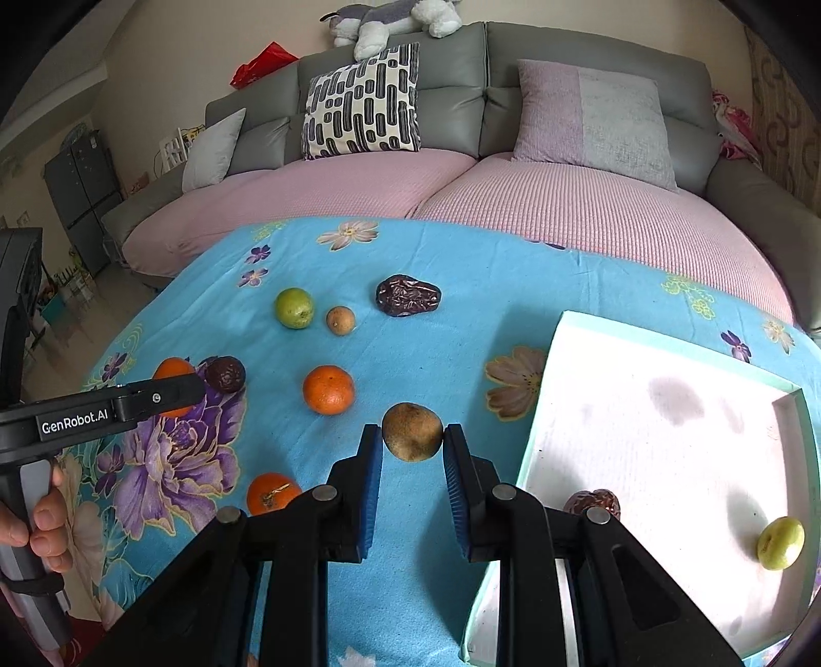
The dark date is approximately 35 mm in width.
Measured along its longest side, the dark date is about 57 mm.
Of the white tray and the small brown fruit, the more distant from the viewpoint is the white tray.
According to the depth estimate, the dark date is 264 mm from the camera.
